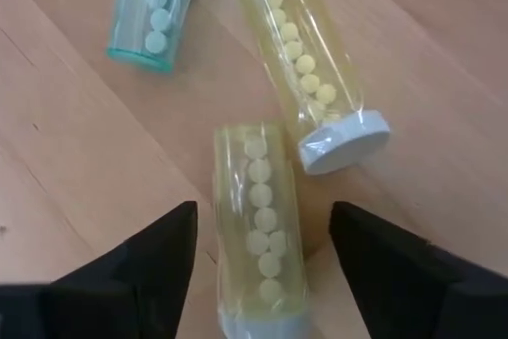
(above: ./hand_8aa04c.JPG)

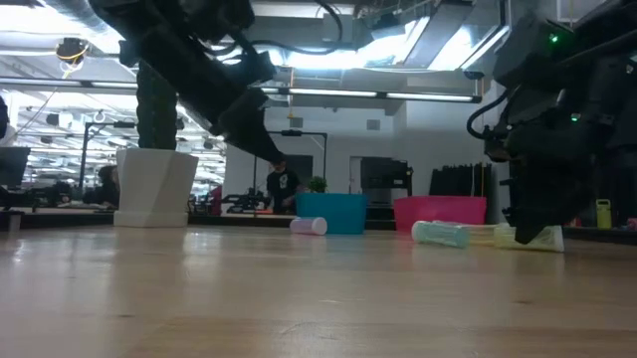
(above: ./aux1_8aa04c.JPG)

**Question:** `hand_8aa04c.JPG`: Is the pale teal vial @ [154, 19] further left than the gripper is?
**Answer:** yes

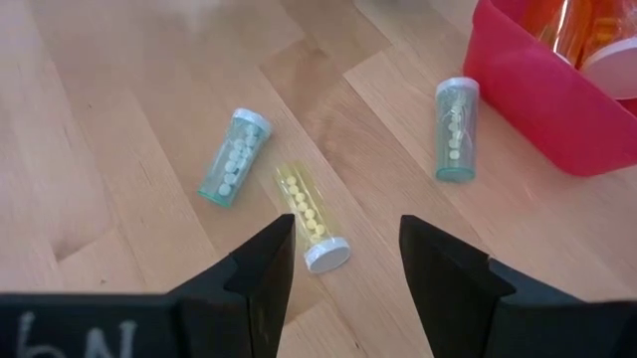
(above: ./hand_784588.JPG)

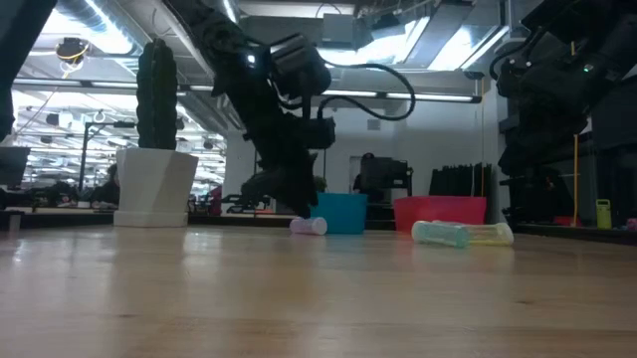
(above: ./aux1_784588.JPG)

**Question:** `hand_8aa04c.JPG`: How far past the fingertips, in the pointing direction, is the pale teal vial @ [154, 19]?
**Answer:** 1.7 centimeters or so.

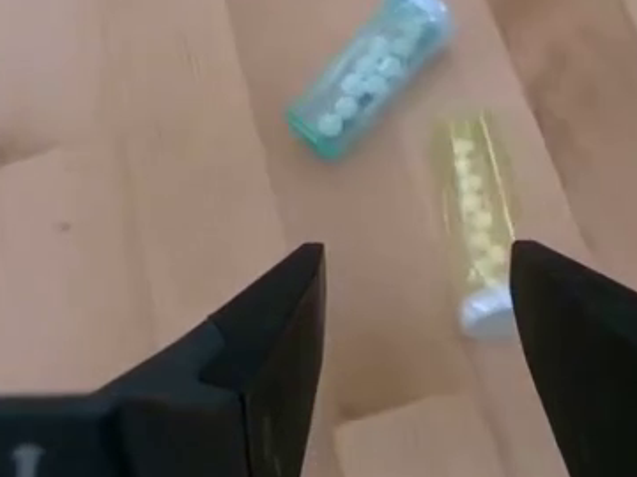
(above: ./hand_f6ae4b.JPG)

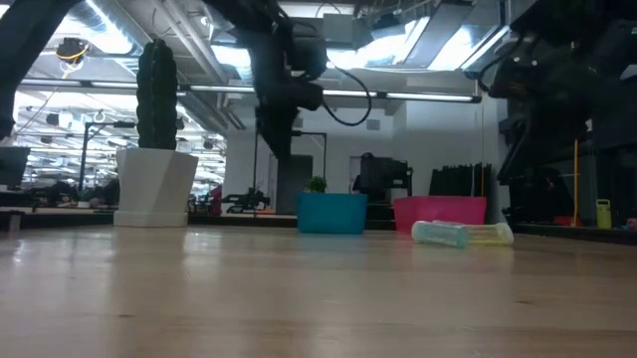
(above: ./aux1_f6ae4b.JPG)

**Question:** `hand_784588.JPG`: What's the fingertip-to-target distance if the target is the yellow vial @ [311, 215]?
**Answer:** 9.8 centimeters away.

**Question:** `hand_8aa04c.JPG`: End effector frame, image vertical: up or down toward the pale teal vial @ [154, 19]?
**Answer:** Direction: up.

